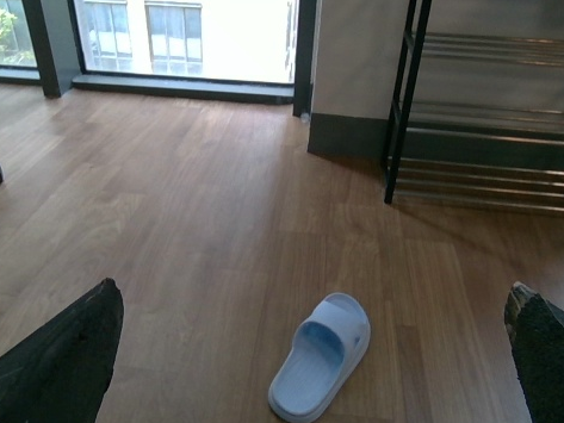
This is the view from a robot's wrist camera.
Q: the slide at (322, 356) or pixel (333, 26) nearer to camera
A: the slide at (322, 356)
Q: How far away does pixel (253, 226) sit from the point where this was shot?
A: 37in
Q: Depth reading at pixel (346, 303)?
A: 28in
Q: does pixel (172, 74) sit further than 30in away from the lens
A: yes
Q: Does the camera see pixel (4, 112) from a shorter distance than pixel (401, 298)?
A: no
